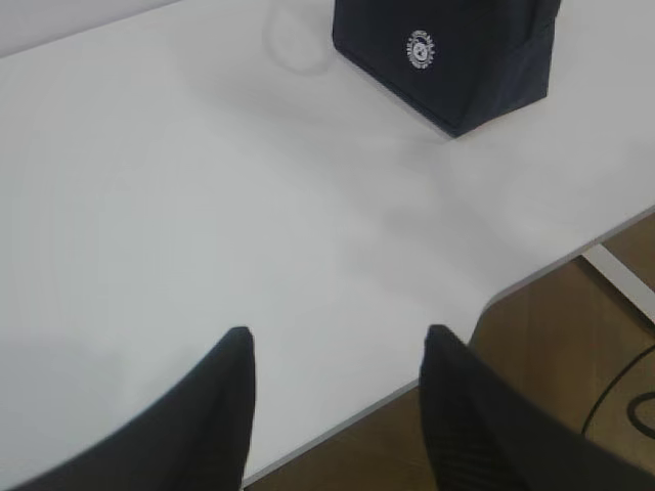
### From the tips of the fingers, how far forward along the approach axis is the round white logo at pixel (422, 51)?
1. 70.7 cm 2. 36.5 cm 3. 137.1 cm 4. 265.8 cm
2

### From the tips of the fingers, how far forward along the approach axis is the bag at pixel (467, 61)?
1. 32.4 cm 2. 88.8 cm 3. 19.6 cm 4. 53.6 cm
1

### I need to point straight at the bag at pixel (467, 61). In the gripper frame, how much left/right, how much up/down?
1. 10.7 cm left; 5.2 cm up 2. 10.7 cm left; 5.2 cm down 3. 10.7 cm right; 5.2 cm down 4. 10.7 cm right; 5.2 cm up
4

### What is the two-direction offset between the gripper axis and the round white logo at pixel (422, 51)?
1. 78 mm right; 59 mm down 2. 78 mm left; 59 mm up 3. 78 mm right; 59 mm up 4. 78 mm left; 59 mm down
3

